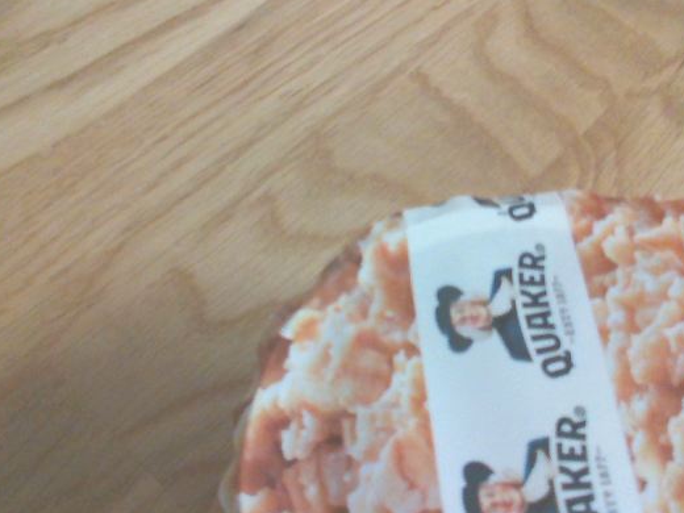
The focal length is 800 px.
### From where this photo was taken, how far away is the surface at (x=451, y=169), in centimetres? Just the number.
23.9

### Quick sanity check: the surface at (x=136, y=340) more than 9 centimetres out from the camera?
yes

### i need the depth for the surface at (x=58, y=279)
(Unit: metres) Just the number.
0.210

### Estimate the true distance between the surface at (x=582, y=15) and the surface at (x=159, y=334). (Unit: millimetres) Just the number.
178

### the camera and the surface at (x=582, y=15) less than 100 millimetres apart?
no

